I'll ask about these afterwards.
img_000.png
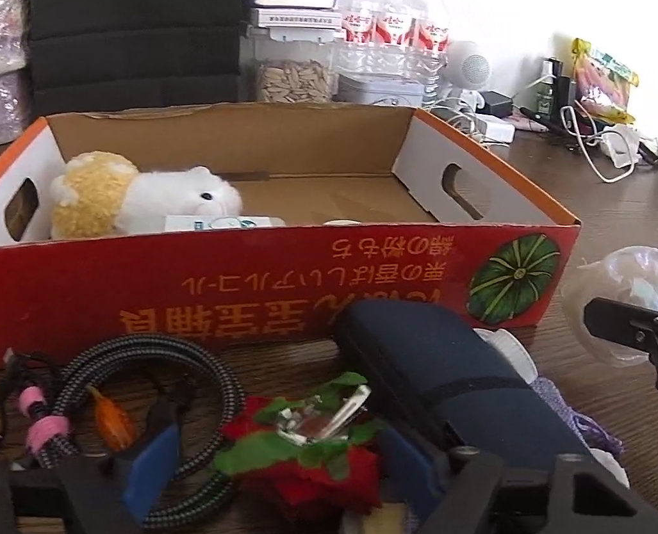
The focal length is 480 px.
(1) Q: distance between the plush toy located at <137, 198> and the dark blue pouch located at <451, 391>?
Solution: 8.0 inches
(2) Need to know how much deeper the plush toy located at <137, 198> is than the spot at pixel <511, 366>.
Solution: 2.6 inches
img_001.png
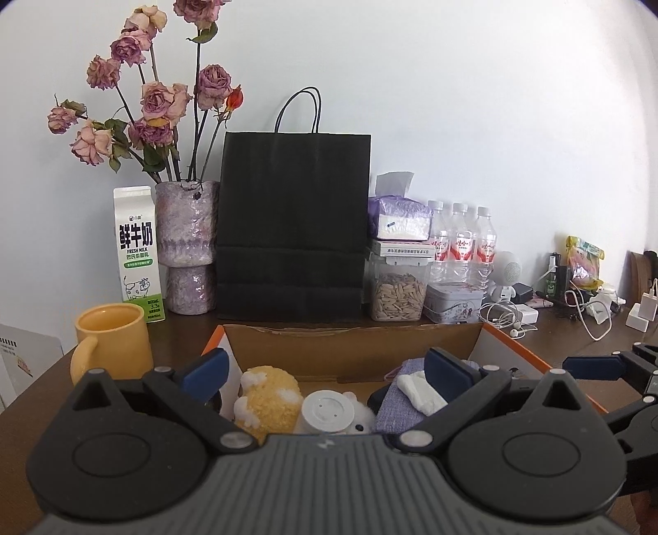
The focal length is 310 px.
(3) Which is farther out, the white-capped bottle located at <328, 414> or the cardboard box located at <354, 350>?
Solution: the cardboard box
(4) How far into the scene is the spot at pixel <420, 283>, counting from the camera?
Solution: 21.4 inches
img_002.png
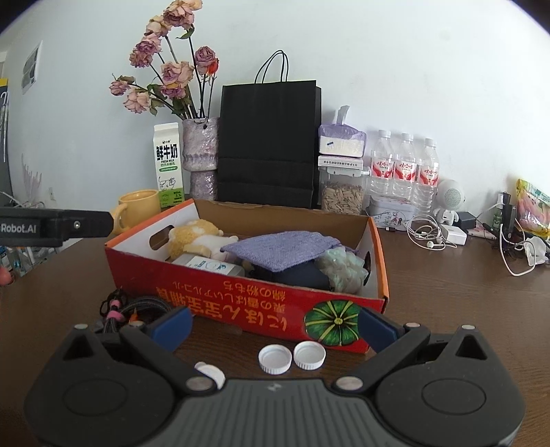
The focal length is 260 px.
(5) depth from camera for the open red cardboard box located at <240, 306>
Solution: 9.5 inches
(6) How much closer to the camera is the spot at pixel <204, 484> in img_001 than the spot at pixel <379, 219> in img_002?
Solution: 19.7 inches
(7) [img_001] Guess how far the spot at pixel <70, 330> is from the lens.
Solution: 24.1 inches
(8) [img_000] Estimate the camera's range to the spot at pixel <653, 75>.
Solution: 33.0 inches
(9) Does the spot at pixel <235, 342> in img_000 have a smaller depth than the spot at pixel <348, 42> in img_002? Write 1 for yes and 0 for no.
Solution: 1
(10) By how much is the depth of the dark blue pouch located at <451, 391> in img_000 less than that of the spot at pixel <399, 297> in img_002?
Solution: 6.1 inches
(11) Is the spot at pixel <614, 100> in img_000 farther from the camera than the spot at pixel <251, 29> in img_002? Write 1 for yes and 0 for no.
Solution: 1
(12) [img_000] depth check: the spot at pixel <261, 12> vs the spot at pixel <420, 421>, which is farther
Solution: the spot at pixel <261, 12>
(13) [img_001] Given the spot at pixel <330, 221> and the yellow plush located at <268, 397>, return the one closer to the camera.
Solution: the yellow plush located at <268, 397>
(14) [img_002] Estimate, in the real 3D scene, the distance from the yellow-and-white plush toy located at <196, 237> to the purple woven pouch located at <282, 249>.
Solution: 5.2 inches
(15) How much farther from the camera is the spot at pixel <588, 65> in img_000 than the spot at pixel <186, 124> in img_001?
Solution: 9.4 inches
